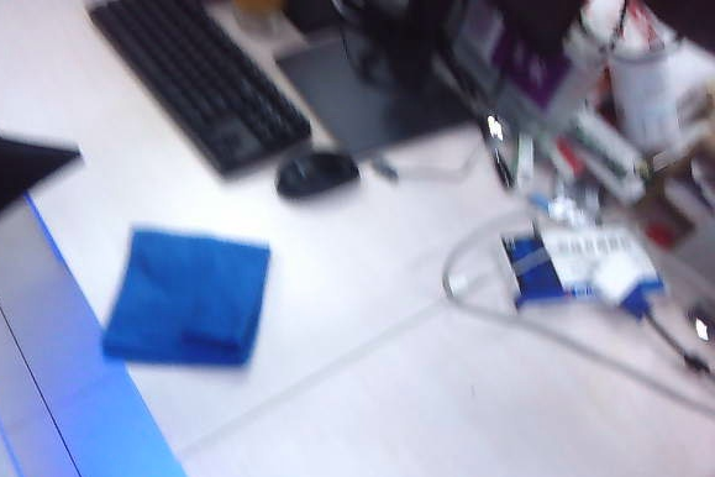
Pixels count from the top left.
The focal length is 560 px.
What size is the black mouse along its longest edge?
4.2 inches
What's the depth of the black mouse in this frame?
26.8 inches
